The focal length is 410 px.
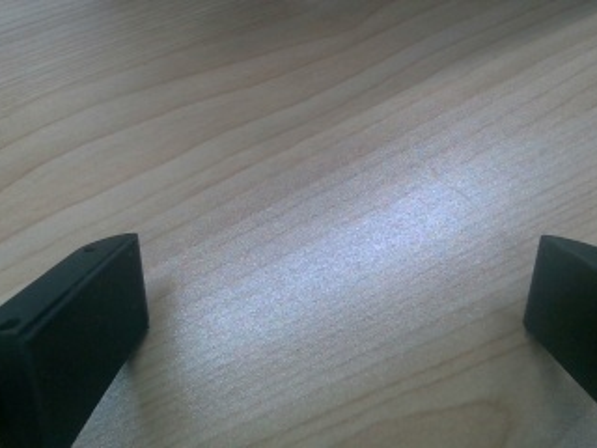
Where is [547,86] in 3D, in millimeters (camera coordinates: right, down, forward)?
(103, -57, 166)

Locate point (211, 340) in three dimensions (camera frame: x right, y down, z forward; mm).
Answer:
(-25, 34, 119)

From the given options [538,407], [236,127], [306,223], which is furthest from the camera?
[236,127]

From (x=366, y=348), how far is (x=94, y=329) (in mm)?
74

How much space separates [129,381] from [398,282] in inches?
3.26

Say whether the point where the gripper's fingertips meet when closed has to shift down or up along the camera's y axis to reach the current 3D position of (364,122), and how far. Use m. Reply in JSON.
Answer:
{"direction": "up", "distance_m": 0.047}

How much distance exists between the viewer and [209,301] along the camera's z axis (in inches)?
4.90

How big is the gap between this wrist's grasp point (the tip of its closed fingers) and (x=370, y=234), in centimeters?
2.6

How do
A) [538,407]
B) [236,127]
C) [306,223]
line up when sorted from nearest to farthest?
[538,407]
[306,223]
[236,127]

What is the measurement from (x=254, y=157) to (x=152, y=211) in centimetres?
4.1

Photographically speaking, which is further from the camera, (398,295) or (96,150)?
(96,150)

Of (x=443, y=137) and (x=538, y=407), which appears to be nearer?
(x=538, y=407)

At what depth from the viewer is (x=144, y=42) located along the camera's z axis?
182 millimetres

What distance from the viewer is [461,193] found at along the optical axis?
0.142 metres

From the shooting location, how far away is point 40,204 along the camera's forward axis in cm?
14.2

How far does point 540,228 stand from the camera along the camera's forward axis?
13.5 cm

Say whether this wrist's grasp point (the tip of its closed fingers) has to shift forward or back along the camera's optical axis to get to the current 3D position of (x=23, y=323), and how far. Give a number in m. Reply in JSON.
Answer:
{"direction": "back", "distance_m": 0.055}

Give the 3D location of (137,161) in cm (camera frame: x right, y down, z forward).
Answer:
(-6.0, -2.3, 15.0)

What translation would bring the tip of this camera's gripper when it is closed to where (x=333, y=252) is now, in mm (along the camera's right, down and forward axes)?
(1, 2, 18)

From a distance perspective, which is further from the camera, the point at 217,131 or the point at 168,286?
the point at 217,131

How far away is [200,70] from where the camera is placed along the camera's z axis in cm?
17.3

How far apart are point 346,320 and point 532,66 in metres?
0.138

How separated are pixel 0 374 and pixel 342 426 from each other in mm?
81

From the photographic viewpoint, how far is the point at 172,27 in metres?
0.187

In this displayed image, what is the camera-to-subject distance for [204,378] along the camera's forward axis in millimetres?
114

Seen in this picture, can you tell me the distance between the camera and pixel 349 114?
16.0 cm

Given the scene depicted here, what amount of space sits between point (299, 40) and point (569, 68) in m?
0.117
